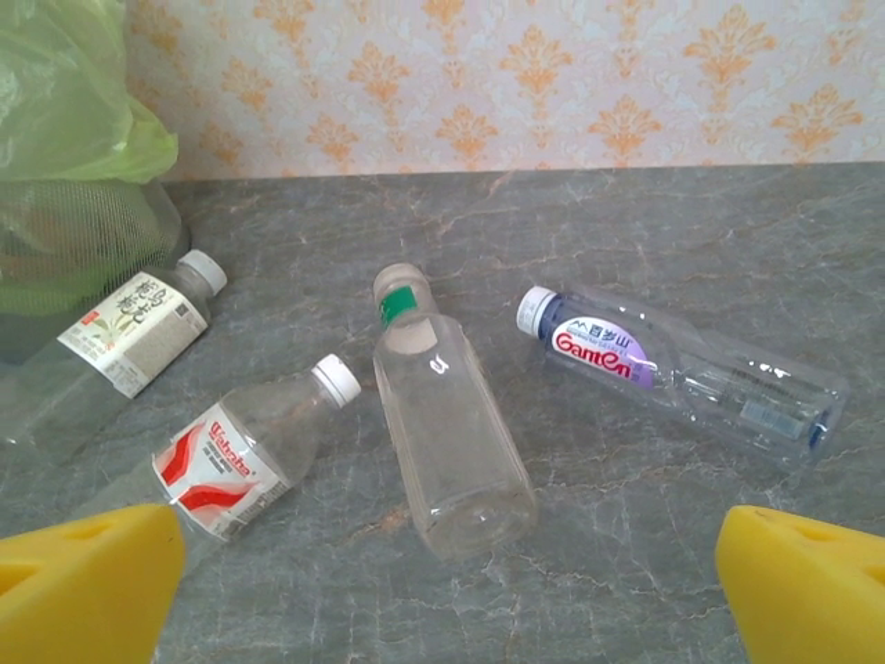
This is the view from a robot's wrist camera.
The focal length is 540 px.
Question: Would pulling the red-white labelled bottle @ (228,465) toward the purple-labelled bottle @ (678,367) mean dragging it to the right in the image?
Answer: yes

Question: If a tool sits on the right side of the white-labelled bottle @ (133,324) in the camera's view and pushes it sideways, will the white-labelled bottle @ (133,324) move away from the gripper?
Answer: yes

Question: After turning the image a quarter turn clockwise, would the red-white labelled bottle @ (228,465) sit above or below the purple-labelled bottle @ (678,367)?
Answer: above

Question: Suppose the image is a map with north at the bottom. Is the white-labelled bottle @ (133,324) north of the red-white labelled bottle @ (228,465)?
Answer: no

